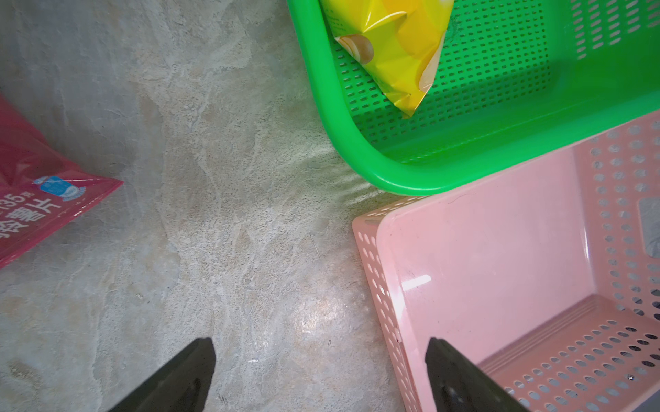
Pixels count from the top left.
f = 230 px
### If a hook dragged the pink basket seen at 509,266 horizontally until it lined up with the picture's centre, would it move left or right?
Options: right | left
left

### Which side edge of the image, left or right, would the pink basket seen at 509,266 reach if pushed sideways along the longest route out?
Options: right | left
left

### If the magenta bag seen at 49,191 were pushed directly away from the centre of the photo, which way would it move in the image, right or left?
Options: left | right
left

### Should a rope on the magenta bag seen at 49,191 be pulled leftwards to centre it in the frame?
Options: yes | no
no

